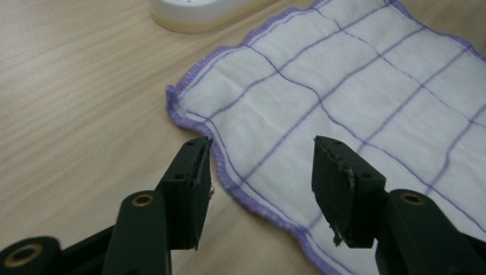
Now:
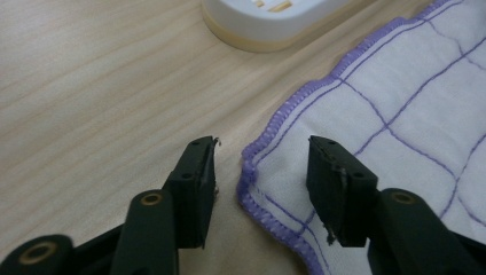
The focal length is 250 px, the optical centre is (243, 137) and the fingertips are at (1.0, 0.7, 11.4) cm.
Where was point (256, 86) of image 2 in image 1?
[186, 53]
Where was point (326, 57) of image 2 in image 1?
[239, 35]
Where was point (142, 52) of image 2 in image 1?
[105, 36]
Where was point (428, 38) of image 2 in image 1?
[314, 19]
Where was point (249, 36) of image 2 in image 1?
[179, 20]
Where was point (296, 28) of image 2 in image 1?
[215, 12]
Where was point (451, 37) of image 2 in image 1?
[331, 18]
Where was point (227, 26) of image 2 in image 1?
[164, 15]
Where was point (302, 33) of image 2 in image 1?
[219, 18]
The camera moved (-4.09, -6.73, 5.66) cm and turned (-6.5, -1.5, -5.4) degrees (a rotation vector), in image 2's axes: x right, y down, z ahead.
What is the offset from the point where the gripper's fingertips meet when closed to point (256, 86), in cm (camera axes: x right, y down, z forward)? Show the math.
Same point in image 1: (186, 53)
Lens distortion: small
Corrected for the turn = (186, 53) rotated by (6.5, 1.5, 5.4) degrees = (200, 16)
Parallax in y = 16 - 86 = -70 px
Pixels from centre = 16 - 137 = -121 px
Depth = (focal length · move down - pixels from centre · move ahead) / parallax = (250 · (-6.73) - (-121) · 5.66) / (-70) = (-1682.5 - (-684.86)) / (-70) = -997.64 / (-70) = 14.3 cm
Right of the camera = (x - centre x) · depth / focal length = (256 - 243) · 14.3 / 250 = 0.7 cm
Down from the camera = (y - centre y) · depth / focal length = (86 - 137) · 14.3 / 250 = -2.9 cm
From the fingertips = (right, down, depth) - fingertips = (0.7, -2.9, 14.3) - (1.0, 0.7, 11.4) = (-0.3, -3.6, 2.9) cm
Would closing now pinch that exact spot? no
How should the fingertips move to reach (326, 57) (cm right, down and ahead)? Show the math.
Same point in image 1: (239, 35)
Lens distortion: small
Corrected for the turn = (239, 35) rotated by (6.5, 1.5, 5.4) degrees = (257, 1)
Parallax in x = 257 - 326 = -69 px
Pixels from centre = 257 - 243 = 14 px
Depth = (focal length · move right - pixels from centre · move ahead) / parallax = (250 · (-4.09) - 14 · 5.66) / (-69) = (-1022.5 - 79.24) / (-69) = -1101.74 / (-69) = 16.0 cm
Right of the camera = (x - centre x) · depth / focal length = (326 - 243) · 16.0 / 250 = 5.3 cm
Down from the camera = (y - centre y) · depth / focal length = (57 - 137) · 16.0 / 250 = -5.1 cm
From the fingertips = (right, down, depth) - fingertips = (5.3, -5.1, 16.0) - (1.0, 0.7, 11.4) = (4.3, -5.8, 4.6) cm
Would closing now pinch that exact spot? no
